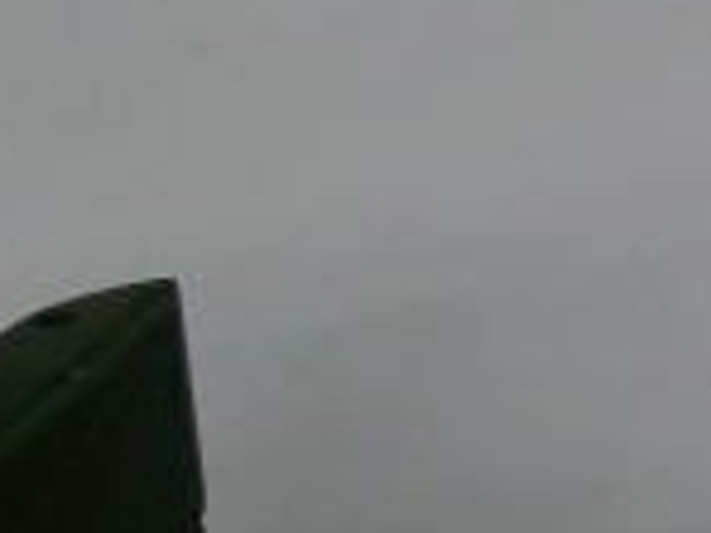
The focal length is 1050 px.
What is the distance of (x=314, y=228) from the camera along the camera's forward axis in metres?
0.176

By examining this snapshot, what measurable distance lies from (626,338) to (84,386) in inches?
4.09

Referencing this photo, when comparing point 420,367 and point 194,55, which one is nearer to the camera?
point 420,367

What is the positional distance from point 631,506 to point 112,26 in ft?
0.397

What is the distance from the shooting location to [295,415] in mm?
160

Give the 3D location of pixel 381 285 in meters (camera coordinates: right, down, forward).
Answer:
(0.005, 0.003, 0.171)

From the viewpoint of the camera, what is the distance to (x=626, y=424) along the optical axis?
6.23 inches

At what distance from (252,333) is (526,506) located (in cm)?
4.9

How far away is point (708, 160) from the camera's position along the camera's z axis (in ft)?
0.601

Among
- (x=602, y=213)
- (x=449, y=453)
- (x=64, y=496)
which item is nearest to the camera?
(x=64, y=496)

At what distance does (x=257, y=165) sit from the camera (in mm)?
183

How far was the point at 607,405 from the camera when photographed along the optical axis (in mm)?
160

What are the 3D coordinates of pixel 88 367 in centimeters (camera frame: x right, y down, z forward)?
(-1.9, 0.8, 8.5)

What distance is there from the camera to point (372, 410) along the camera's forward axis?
160mm

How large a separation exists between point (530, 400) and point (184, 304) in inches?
2.14

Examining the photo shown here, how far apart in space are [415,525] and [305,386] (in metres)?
0.027

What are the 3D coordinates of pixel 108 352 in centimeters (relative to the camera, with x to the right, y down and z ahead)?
(-1.8, 0.7, 8.7)

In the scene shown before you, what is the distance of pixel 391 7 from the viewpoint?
20.0cm

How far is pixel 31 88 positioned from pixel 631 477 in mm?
117

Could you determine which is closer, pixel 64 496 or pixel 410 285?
pixel 64 496

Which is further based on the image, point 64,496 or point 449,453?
point 449,453

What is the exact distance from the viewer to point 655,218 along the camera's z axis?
0.581 feet

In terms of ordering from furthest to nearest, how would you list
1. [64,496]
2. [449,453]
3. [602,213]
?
[602,213] → [449,453] → [64,496]
